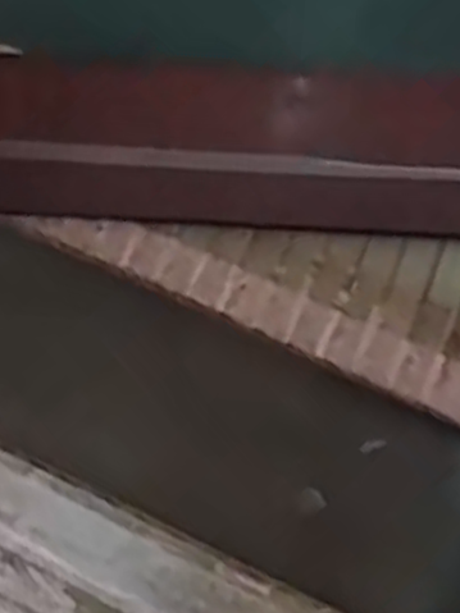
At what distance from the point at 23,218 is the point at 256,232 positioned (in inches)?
3.25

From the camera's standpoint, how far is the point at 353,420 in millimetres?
305

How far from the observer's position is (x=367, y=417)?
30.6cm

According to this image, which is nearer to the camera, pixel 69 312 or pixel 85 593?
pixel 85 593

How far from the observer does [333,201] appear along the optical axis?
32.1 cm

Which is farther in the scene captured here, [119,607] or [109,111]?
[109,111]

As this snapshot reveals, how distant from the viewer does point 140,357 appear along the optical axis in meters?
0.308

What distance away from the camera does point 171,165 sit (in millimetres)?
320

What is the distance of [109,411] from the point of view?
30.2 centimetres

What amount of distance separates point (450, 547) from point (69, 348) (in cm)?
13.5

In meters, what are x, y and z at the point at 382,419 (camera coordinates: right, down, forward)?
(0.048, 0.035, 0.306)

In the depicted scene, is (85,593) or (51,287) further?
(51,287)

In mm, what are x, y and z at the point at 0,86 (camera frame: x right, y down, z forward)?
(-84, -81, 323)

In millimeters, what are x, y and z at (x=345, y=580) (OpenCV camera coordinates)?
(34, 82, 292)

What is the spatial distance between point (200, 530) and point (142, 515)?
18 millimetres

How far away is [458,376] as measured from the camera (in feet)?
1.013

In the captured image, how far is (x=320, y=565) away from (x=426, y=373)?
6.9 centimetres

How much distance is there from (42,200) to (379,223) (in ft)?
0.388

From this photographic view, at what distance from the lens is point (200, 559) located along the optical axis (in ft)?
0.939

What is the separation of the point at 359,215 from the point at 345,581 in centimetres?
11.8

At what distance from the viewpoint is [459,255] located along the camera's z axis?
0.322 metres
